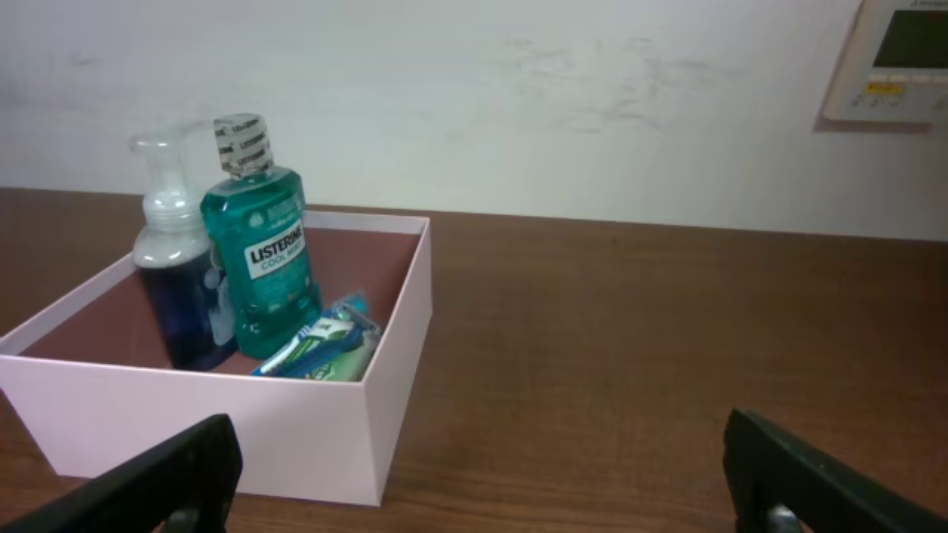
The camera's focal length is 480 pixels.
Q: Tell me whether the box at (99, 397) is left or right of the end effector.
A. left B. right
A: A. left
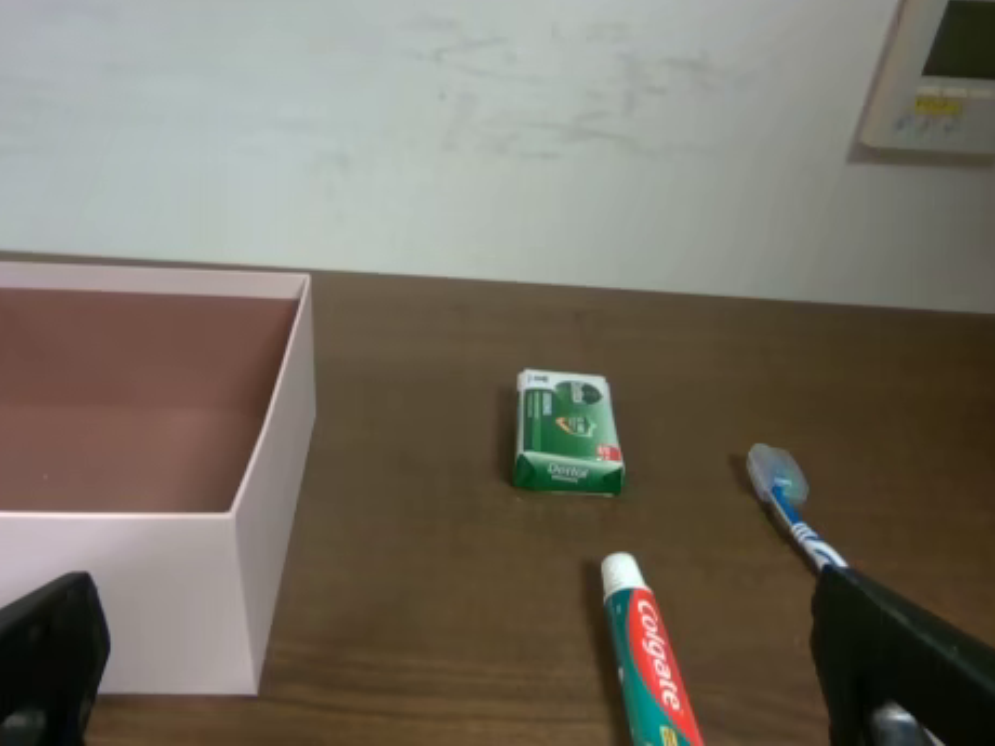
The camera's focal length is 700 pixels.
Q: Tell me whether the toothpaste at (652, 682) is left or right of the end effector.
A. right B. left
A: A. right
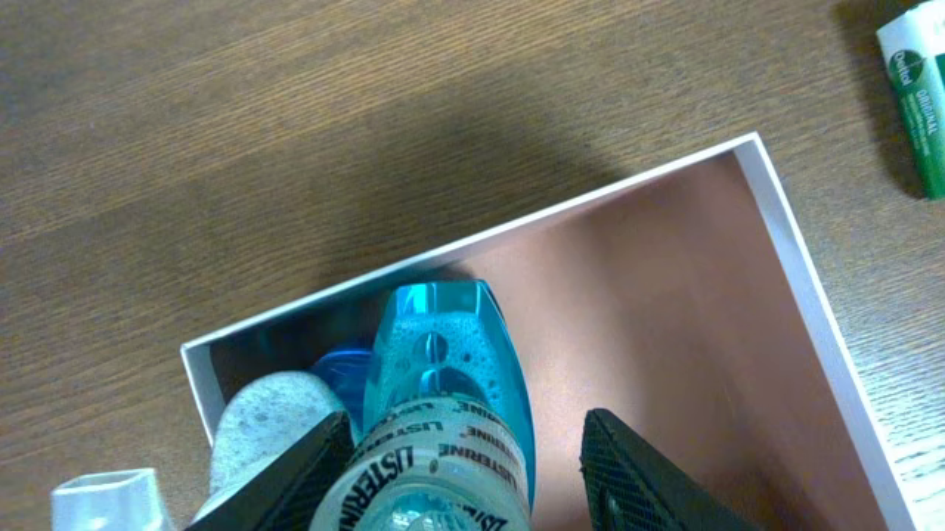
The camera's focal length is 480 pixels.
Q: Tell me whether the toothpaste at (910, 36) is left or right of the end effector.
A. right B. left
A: A. right
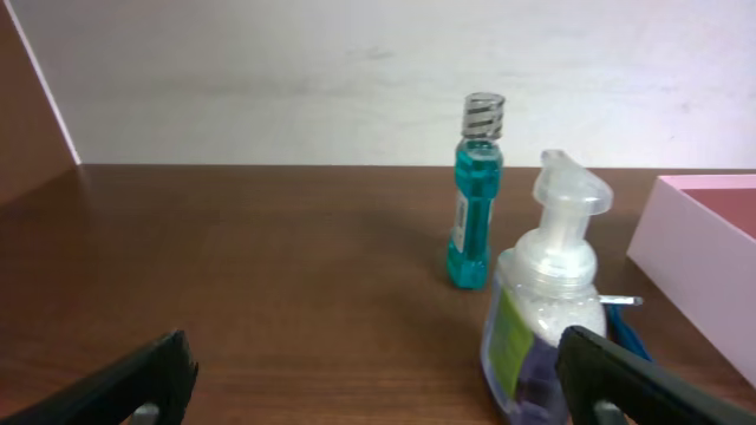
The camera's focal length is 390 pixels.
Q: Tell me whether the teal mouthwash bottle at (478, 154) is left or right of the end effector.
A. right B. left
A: A. right
